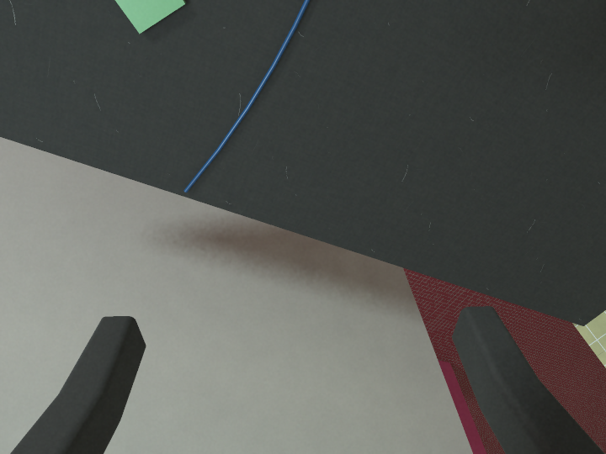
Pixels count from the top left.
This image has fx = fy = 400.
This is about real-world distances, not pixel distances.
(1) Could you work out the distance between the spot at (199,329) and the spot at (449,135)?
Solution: 53.1 cm
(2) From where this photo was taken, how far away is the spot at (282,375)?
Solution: 71.7 cm
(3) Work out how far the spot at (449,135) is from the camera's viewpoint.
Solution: 41.4 cm
